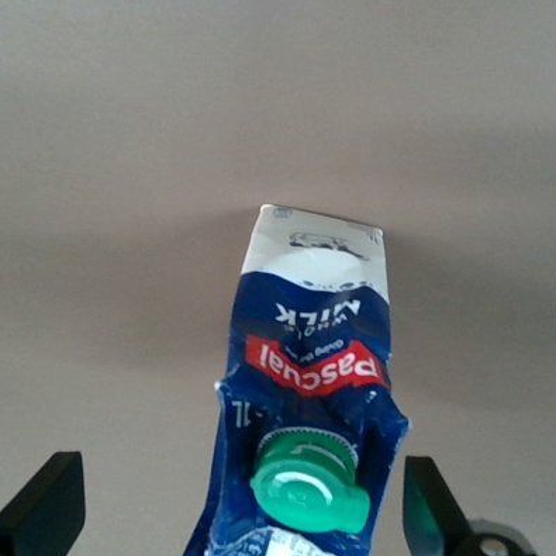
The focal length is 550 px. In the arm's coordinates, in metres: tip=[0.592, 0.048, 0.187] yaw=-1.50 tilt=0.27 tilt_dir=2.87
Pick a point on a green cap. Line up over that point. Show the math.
Green cap: pixel (304, 479)
Spot straight below the gripper: (249, 469)
Error right in the picture ≈ 0.017 m
Error up in the picture ≈ 0.003 m
Picture right, in the arm's axes = (cos(yaw), sin(yaw)) = (cos(-1.50), sin(-1.50)) = (0.071, -0.997)
Picture up, in the arm's axes = (-sin(yaw), cos(yaw)) = (0.997, 0.071)
Move = error right * picture right + error up * picture up = 0.017 * (0.071, -0.997) + 0.003 * (0.997, 0.071) = (0.004, -0.017) m
Target = tip + move = (0.592, 0.048) + (0.004, -0.017) = (0.596, 0.031) m
Distance to move = sqrt(0.004^2 + (-0.017)^2) = 0.017 m
Lined up before moving (within 0.02 m)? 0.017 < 0.02, so yes
